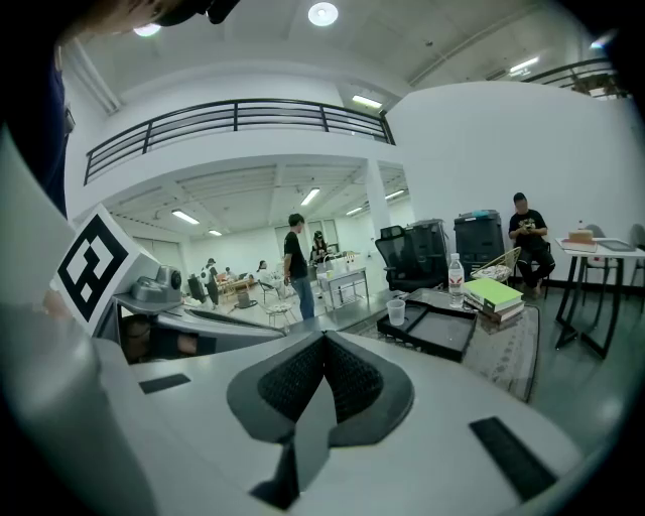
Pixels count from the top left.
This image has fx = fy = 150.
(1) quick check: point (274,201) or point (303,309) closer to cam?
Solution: For point (274,201) versus point (303,309), closer to the camera is point (303,309).
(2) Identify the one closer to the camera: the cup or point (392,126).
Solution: In the comparison between the cup and point (392,126), the closer to the camera is the cup.
